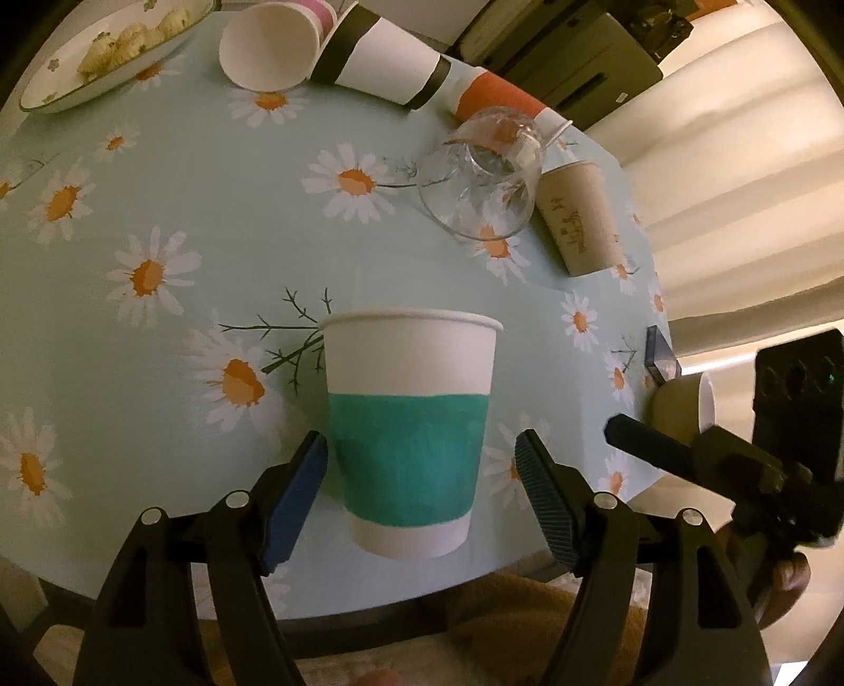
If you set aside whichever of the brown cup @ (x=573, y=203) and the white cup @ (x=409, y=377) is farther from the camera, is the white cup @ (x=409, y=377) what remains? yes
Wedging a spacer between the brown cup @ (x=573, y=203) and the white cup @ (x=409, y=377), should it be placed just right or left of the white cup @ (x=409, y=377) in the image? right
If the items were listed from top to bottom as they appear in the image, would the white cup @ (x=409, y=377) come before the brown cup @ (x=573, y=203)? no
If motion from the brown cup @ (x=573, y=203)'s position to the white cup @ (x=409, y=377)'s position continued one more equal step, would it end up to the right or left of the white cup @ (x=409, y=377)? left
